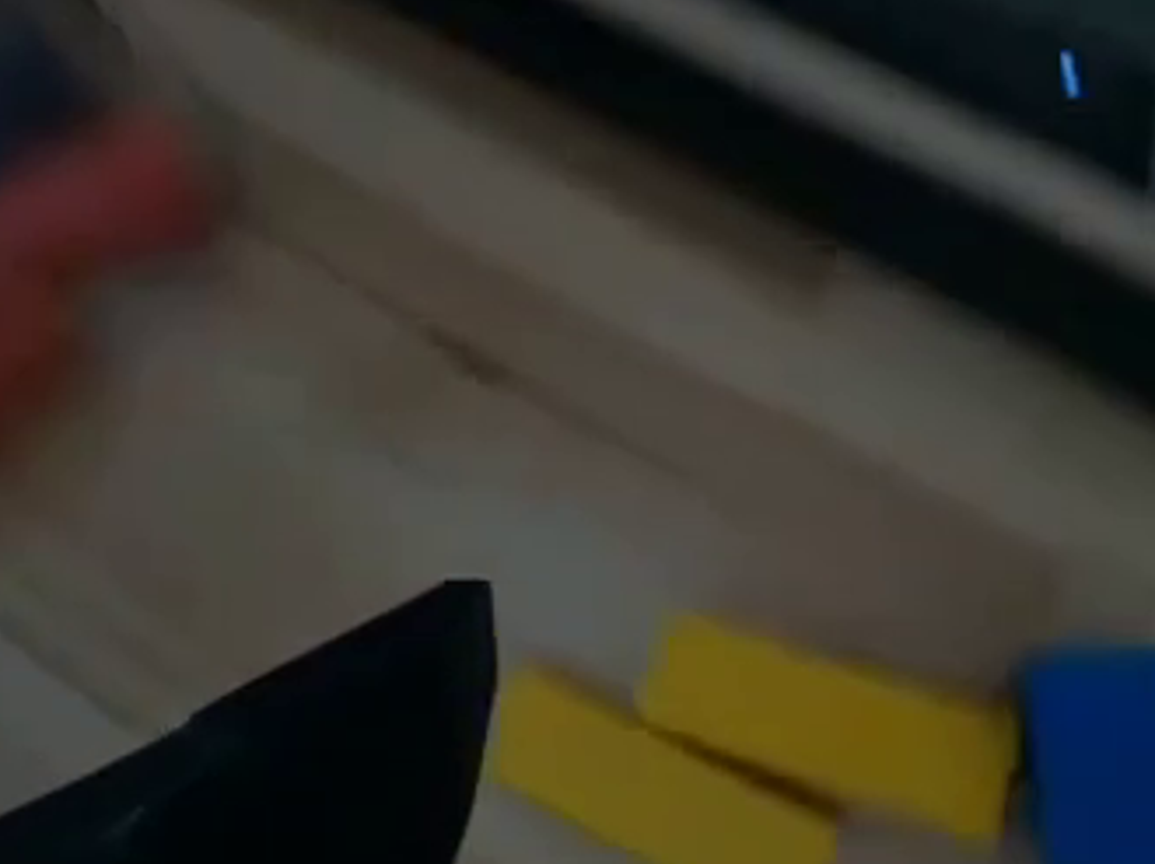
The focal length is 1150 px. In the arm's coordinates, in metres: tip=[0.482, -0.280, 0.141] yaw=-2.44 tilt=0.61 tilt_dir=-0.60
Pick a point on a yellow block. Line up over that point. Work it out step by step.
Yellow block: pixel (719, 830)
Going straight down, the gripper lands at: (902, 662)
Offset right in the image ≈ -0.036 m
Offset up in the image ≈ -0.034 m
Image right, in the arm's axes = (cos(yaw), sin(yaw)) = (cos(-2.44), sin(-2.44)) = (-0.764, -0.645)
Image up, in the arm's axes = (-sin(yaw), cos(yaw)) = (0.645, -0.764)
Move = offset right × image right + offset up × image up = -0.036 × (-0.764, -0.645) + (-0.034) × (0.645, -0.764) = (0.006, 0.049) m
New position = tip + move = (0.482, -0.280) + (0.006, 0.049) = (0.488, -0.231) m
Distance to move = √(0.006² + 0.049²) = 0.049 m
Lined up already (within 0.02 m)? 0.049 ≥ 0.02, so no
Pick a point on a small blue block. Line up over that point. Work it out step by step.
Small blue block: pixel (1132, 844)
Going straight down, the gripper lands at: (902, 662)
Offset right in the image ≈ 0.040 m
Offset up in the image ≈ -0.033 m
Image right, in the arm's axes = (cos(yaw), sin(yaw)) = (cos(-2.44), sin(-2.44)) = (-0.764, -0.645)
Image up, in the arm's axes = (-sin(yaw), cos(yaw)) = (0.645, -0.764)
Move = offset right × image right + offset up × image up = 0.040 × (-0.764, -0.645) + (-0.033) × (0.645, -0.764) = (-0.052, -0.001) m
New position = tip + move = (0.482, -0.280) + (-0.052, -0.001) = (0.430, -0.281) m
Distance to move = √((-0.052)² + (-0.001)²) = 0.052 m
Lined up already (within 0.02 m)? 0.052 ≥ 0.02, so no
